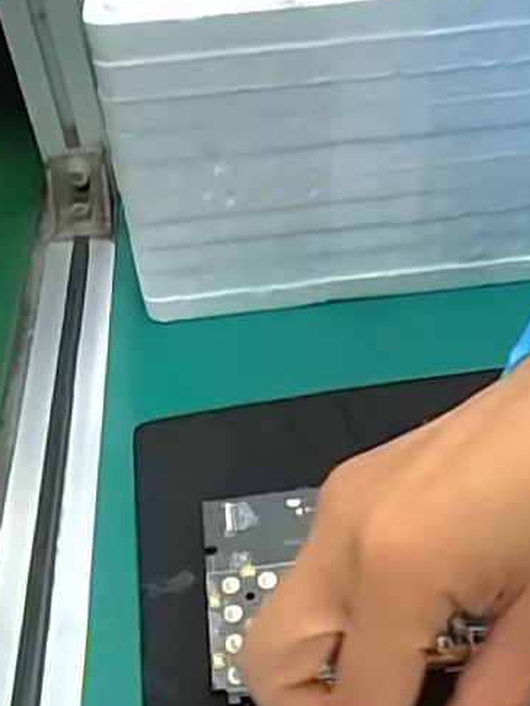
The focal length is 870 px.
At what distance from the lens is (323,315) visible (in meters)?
0.461

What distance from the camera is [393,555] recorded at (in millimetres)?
208

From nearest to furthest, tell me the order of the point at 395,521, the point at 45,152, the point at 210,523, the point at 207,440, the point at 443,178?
the point at 395,521 < the point at 210,523 < the point at 207,440 < the point at 443,178 < the point at 45,152

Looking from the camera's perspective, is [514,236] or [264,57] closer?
[264,57]

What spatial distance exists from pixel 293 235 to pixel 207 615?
19.6 centimetres

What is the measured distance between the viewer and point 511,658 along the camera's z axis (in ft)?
0.713

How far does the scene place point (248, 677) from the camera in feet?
0.761

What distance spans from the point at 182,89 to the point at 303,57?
0.052 metres

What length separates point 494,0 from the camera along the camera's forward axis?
350 mm

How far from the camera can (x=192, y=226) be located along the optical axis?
0.415 meters

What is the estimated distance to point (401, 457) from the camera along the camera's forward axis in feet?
0.786

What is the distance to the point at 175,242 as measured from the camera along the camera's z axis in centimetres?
42.1

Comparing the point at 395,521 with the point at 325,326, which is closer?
the point at 395,521

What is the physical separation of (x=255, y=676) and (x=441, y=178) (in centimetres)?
26.2

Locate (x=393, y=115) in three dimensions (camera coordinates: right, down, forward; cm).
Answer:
(5.8, -10.6, 38.3)

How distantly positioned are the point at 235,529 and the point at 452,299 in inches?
7.93

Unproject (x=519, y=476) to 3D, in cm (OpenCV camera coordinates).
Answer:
(6.5, 3.2, 21.9)

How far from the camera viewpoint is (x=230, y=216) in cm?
41.3

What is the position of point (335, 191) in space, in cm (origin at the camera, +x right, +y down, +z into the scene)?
(3.4, -7.6, 40.9)

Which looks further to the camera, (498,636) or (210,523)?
(210,523)

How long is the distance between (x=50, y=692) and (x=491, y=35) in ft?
1.024

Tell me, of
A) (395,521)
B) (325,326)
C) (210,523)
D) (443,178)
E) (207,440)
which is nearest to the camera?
(395,521)

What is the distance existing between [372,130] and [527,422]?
7.68 inches
